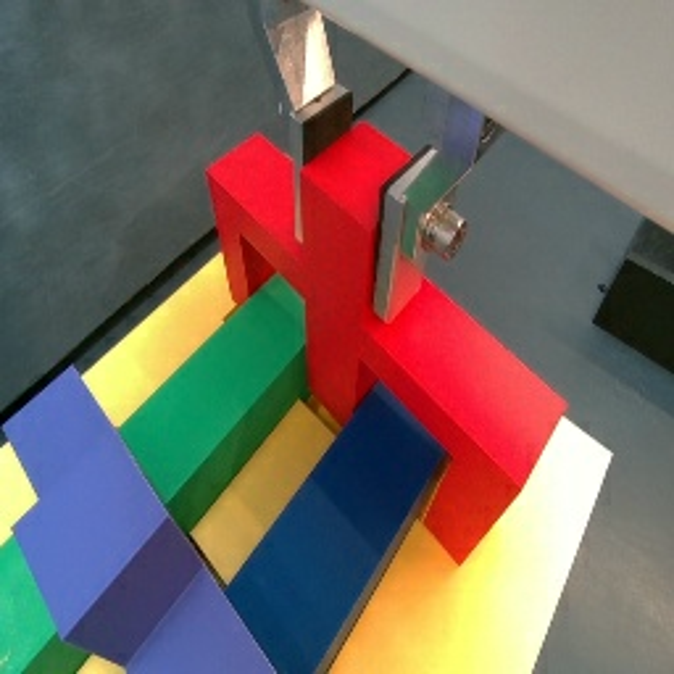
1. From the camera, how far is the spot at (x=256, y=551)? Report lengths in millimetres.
149
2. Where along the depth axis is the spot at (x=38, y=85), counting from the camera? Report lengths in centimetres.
28.4
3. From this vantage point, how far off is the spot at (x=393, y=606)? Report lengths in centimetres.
16.6
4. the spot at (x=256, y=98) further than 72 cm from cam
nope
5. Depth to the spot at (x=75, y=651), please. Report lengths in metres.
0.153
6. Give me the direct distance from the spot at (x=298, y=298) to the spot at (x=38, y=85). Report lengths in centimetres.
23.3
